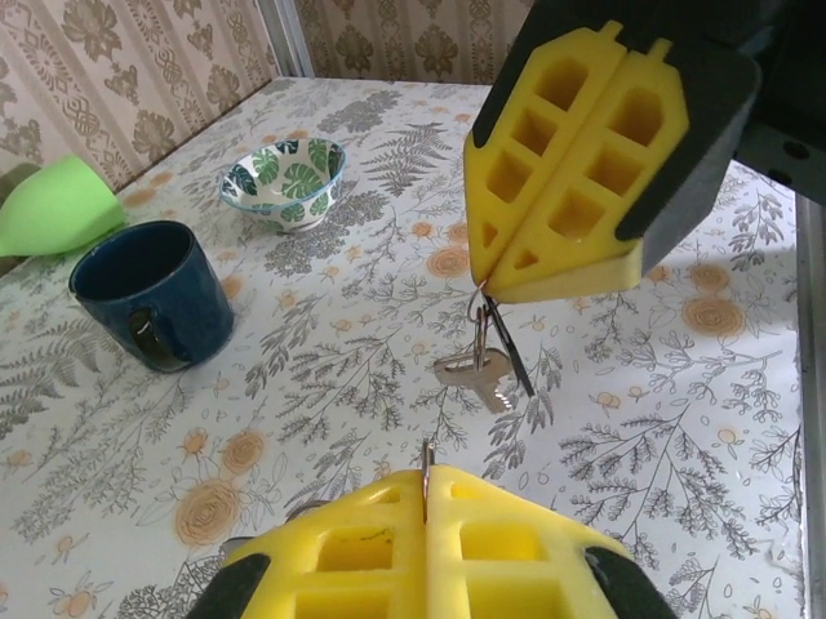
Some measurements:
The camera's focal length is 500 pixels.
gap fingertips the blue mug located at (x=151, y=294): 0.298 metres.
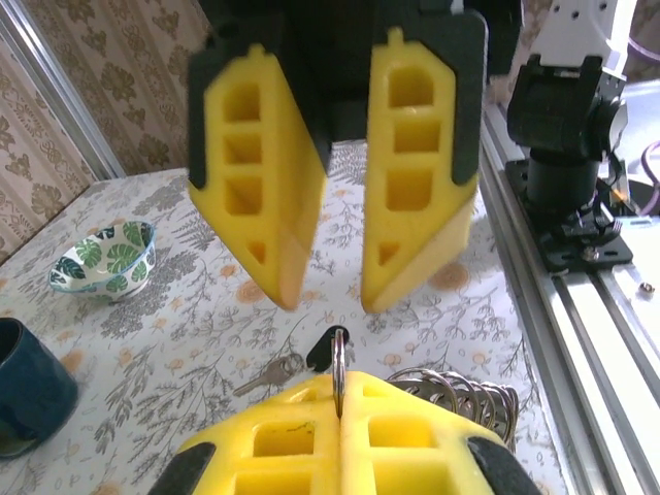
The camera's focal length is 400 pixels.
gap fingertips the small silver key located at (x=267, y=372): 0.266 metres.
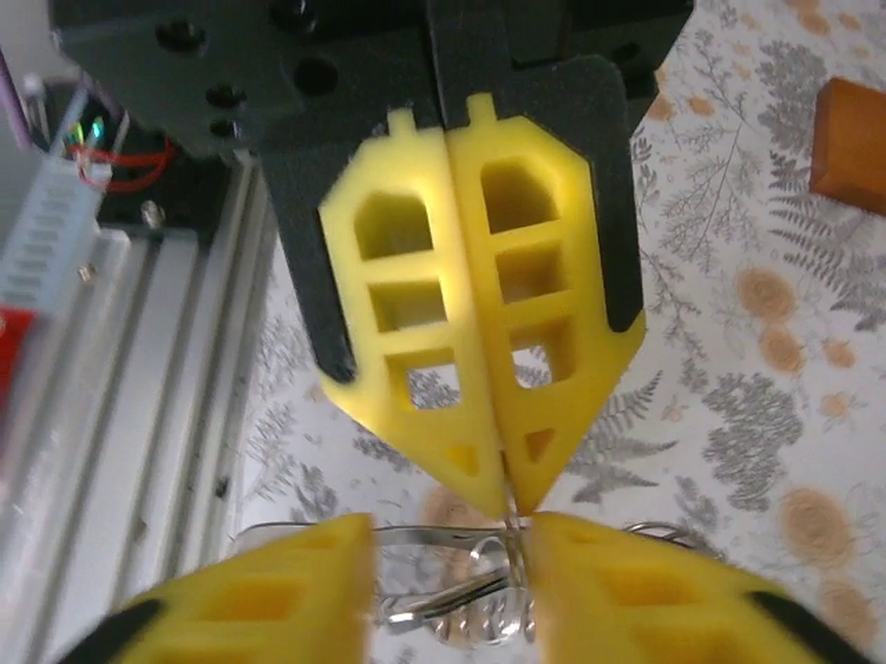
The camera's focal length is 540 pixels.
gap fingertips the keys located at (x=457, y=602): 0.184 metres.
